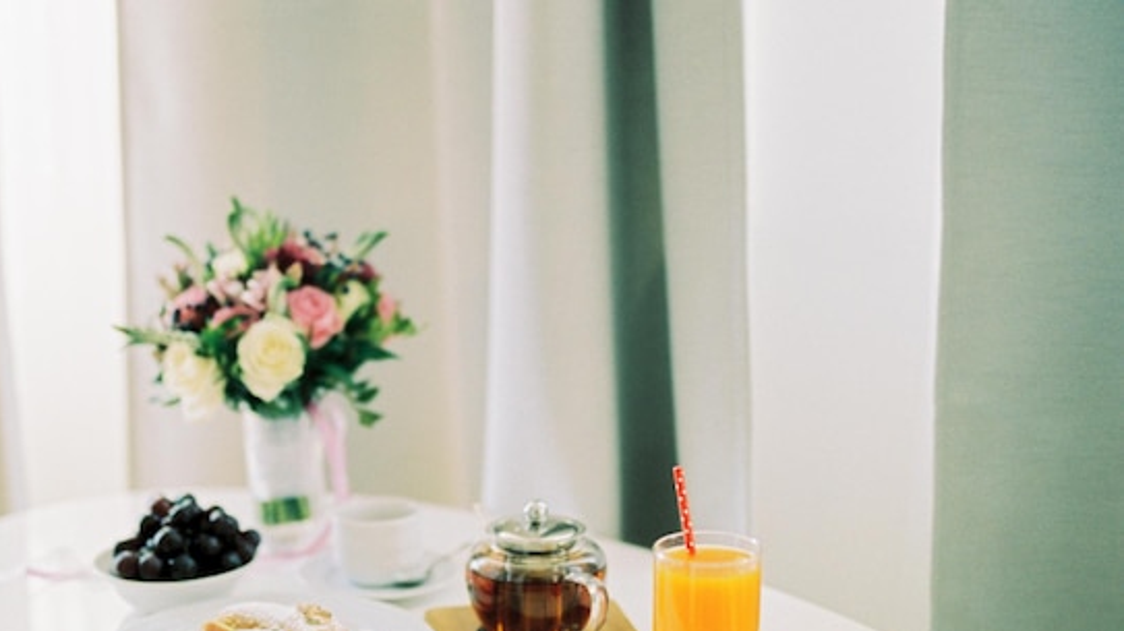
With the gripper opened to 0.18 meters, will the flower bouquet at (276, 356) fit between the fingers? Answer yes or no.
Answer: No.
Need the closer of the flower bouquet at (276, 356) and the glass teapot at (537, 582) to the camera.
Answer: The glass teapot.
What is the depth value of the white bowl at (168, 586)?
Answer: 1.80 meters.
